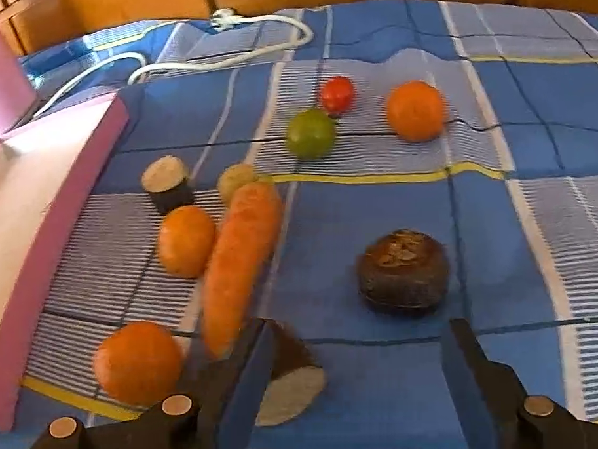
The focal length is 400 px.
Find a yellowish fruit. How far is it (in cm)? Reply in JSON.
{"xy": [238, 178], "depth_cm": 22.5}
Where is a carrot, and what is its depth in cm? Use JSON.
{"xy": [241, 260], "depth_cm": 18.3}
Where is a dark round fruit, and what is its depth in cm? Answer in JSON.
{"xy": [403, 270], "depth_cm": 16.6}
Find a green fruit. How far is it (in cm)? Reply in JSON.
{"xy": [311, 134], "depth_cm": 24.4}
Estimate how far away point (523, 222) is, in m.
0.20
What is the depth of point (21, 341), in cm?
16.2
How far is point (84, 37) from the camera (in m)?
0.45
